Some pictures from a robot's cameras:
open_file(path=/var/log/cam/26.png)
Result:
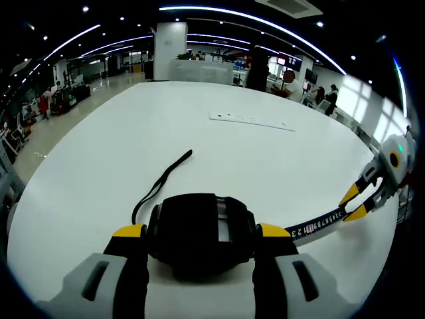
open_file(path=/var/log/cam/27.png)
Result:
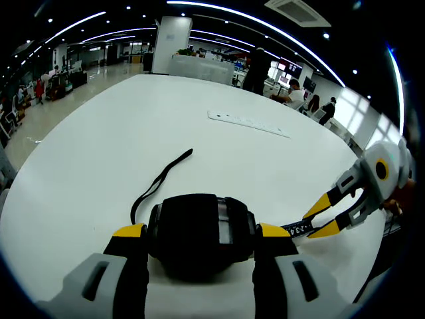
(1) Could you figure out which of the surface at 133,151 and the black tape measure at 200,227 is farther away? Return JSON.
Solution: {"estimate": "surface at 133,151"}
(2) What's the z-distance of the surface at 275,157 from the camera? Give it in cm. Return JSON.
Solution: {"estimate_cm": 30.1}
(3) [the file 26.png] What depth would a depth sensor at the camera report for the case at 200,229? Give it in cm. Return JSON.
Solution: {"estimate_cm": 7.3}
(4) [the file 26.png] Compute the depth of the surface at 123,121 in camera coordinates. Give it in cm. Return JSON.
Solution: {"estimate_cm": 32.0}
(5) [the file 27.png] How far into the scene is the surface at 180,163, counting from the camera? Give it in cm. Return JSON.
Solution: {"estimate_cm": 22.0}
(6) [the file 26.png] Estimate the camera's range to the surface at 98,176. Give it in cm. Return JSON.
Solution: {"estimate_cm": 17.9}
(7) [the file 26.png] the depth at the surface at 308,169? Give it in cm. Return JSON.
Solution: {"estimate_cm": 25.2}
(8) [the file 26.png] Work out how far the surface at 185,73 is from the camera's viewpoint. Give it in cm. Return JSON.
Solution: {"estimate_cm": 82.2}
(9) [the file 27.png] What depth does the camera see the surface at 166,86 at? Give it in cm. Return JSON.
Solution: {"estimate_cm": 53.5}
